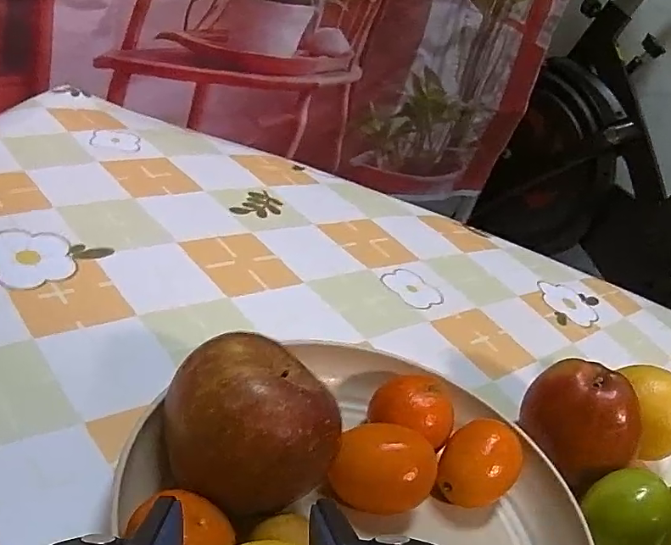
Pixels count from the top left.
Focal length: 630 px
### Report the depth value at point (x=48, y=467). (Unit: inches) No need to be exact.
8 in

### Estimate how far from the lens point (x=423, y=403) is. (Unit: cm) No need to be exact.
27 cm

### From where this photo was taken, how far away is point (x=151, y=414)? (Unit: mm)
221 mm

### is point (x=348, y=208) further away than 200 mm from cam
yep

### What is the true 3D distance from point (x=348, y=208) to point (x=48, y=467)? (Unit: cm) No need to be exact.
32 cm

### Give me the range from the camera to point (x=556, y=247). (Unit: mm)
1466 mm

